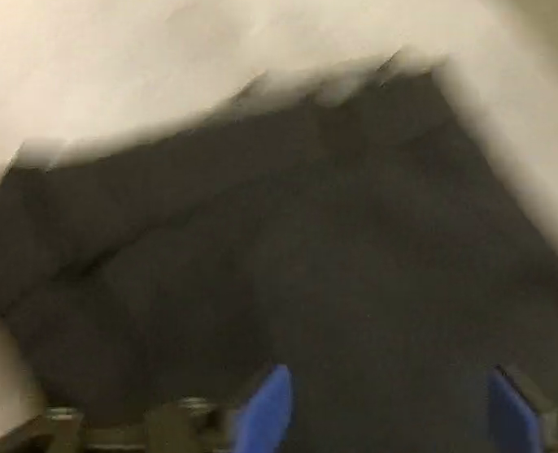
So how far away from us is the spot at (226, 152) in this picture, in cm? Roughly is fine.
27 centimeters

Depth reading at the spot at (234, 353), in cm? Roughly is fine.
22 centimeters

How long would a straight line from the spot at (226, 152) to the spot at (198, 214) be, in cm? Roughly is fine.
4 centimeters

which of the spot at (198, 214) and the spot at (46, 246) does the camera see from farther away
The spot at (198, 214)

